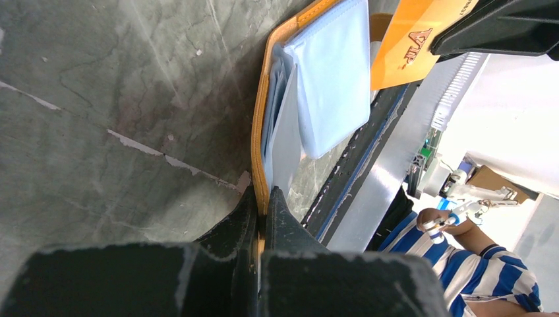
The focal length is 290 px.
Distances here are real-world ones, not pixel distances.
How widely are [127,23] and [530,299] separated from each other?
4.348 ft

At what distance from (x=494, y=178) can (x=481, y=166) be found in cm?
12.5

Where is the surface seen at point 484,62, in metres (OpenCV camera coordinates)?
(0.484, -0.230, 0.662)

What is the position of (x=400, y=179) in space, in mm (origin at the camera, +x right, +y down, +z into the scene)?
(303, 47, 707)

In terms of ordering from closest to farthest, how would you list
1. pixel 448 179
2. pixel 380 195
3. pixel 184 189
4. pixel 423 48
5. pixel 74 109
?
pixel 74 109, pixel 184 189, pixel 423 48, pixel 380 195, pixel 448 179

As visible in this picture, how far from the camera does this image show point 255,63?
14.0cm

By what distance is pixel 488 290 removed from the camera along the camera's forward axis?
100.6 centimetres

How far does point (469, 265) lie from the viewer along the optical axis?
3.462ft

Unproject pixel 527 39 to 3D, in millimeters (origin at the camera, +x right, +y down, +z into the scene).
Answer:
(162, -79, 183)

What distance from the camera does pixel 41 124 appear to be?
82mm

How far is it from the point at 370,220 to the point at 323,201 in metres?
0.34

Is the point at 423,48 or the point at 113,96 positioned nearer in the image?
the point at 113,96

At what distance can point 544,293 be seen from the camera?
201.5cm

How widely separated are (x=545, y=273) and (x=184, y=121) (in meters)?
2.86

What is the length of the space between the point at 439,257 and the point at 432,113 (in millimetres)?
650

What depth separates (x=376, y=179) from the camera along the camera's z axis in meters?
0.48

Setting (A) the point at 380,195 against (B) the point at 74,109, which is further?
(A) the point at 380,195

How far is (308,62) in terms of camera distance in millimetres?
148

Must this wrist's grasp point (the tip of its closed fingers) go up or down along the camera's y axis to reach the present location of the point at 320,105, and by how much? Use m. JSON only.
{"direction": "up", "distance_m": 0.050}

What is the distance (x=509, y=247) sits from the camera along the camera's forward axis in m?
2.11

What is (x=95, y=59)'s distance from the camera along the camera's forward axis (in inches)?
3.37

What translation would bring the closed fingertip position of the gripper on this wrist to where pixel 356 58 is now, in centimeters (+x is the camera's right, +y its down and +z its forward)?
(5.2, -7.8, 1.8)

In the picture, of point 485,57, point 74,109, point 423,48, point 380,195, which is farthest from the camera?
point 485,57

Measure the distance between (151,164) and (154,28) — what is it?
0.05 meters

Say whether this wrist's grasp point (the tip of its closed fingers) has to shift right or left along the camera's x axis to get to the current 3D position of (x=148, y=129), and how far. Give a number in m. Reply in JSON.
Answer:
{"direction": "left", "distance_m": 0.044}

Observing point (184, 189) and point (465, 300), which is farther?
point (465, 300)

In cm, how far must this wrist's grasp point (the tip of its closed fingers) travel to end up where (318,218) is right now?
18.8
